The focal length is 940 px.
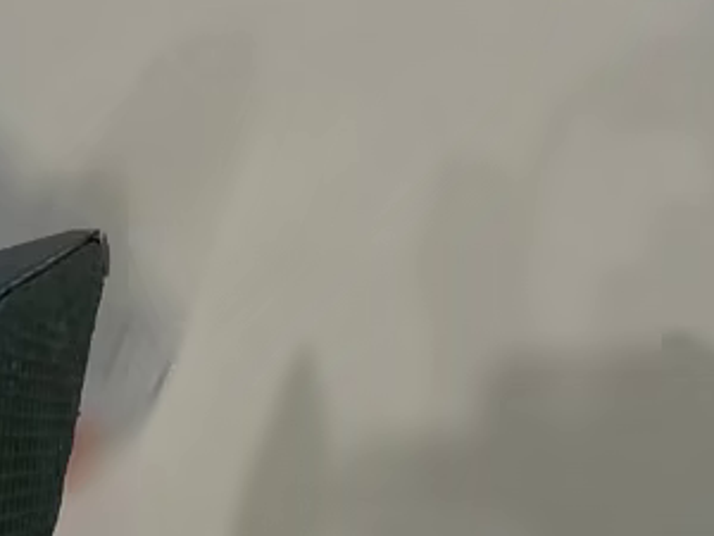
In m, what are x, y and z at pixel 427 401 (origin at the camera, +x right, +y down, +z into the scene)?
(0.013, 0.025, 0.179)

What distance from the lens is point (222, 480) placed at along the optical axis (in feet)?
0.607

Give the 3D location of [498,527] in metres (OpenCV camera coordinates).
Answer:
(0.023, 0.042, 0.156)

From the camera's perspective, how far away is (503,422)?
6.63 inches

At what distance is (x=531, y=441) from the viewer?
16.3cm

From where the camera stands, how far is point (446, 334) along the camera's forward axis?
18.7cm

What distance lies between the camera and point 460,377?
0.179 m

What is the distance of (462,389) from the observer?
177 millimetres

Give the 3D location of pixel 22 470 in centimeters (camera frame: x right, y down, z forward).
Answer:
(-2.8, 1.7, 7.9)

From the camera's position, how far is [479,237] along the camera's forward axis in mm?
200

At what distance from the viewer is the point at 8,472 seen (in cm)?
7.6

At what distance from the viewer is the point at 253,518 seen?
0.582ft
